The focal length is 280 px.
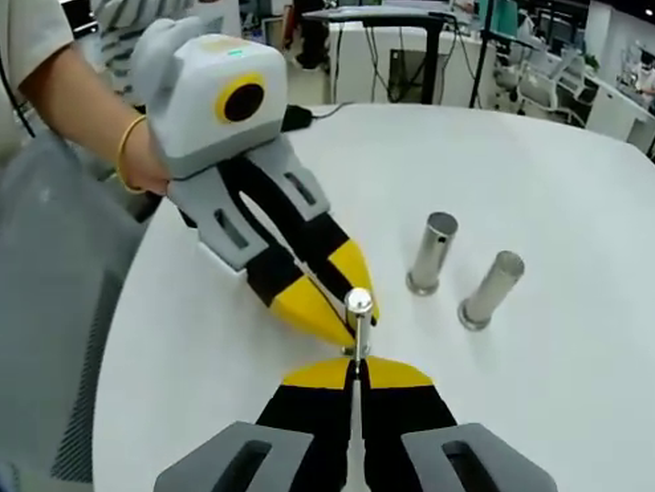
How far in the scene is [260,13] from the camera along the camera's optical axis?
380.4cm

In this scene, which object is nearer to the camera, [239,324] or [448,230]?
[448,230]

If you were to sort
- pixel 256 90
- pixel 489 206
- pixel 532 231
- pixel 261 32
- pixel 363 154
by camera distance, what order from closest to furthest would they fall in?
pixel 256 90
pixel 532 231
pixel 489 206
pixel 363 154
pixel 261 32

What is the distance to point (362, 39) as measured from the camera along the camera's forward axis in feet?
4.929

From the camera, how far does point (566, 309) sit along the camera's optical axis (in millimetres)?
172

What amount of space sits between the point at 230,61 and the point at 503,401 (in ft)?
0.810

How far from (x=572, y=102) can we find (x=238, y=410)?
3.986 metres

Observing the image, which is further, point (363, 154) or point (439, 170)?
point (363, 154)

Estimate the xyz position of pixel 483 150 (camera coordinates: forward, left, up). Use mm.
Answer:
(336, -218, 134)

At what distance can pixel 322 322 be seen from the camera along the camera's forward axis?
0.135 meters

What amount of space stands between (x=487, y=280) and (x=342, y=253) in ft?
0.292

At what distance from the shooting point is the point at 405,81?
1.928 m

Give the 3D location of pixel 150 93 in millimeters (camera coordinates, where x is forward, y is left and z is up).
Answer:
(103, 89, 73)

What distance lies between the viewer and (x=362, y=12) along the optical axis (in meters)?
0.362

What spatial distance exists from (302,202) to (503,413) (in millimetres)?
188

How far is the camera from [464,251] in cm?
22.4

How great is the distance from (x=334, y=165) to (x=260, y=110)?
0.630 feet

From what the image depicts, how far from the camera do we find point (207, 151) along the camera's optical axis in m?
0.130

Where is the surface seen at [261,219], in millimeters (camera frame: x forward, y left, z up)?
(263, 63, 25)

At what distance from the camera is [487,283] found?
0.489 ft

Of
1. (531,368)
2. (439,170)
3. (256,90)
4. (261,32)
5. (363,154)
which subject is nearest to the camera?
(256,90)

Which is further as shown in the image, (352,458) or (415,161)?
(415,161)

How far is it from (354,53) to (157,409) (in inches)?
81.22
